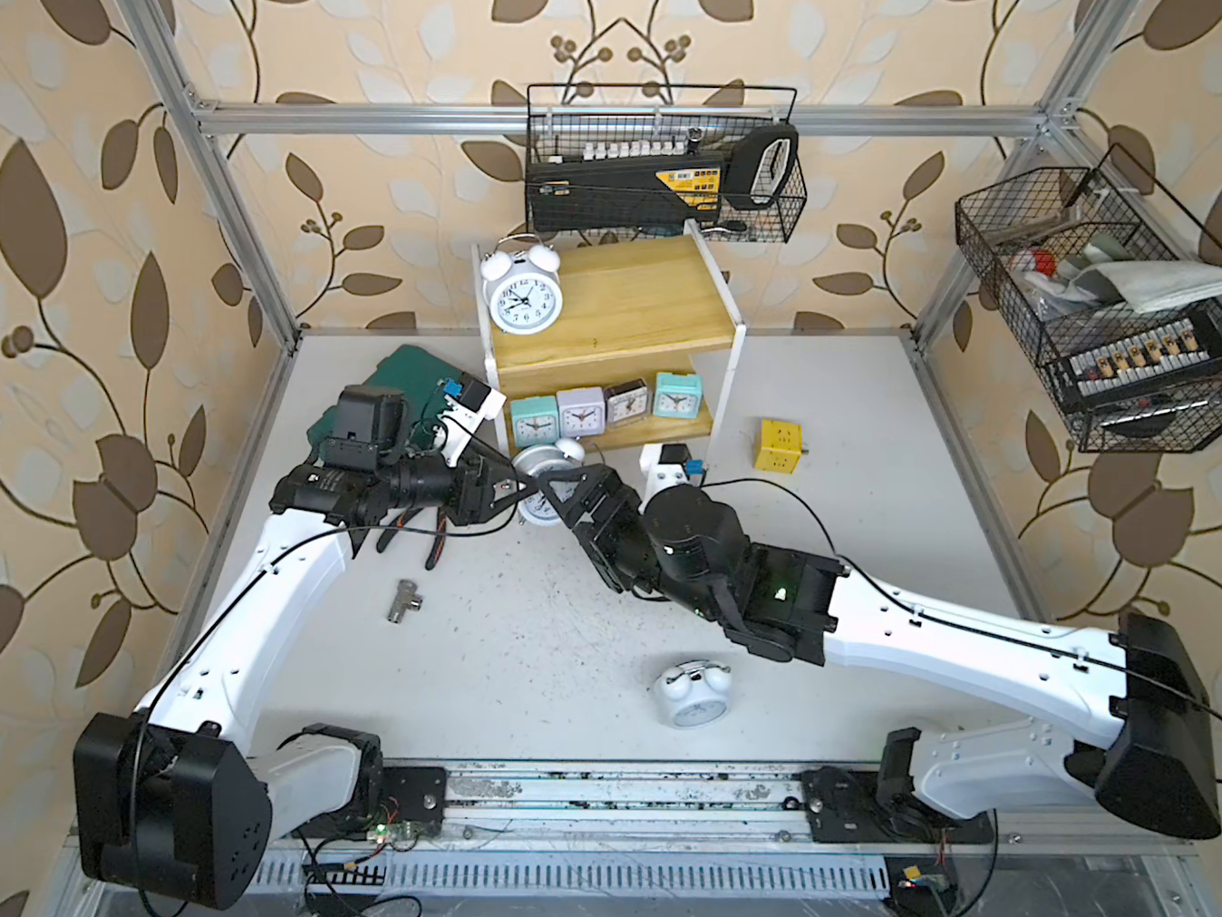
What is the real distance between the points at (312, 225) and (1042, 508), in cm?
120.2
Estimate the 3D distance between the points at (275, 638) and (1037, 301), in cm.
82.4
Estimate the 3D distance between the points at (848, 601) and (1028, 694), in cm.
11.9
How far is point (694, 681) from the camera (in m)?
0.76
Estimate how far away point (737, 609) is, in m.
0.54
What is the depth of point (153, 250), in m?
0.88
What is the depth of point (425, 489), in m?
0.66
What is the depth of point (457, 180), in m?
1.02
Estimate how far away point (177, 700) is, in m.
0.42
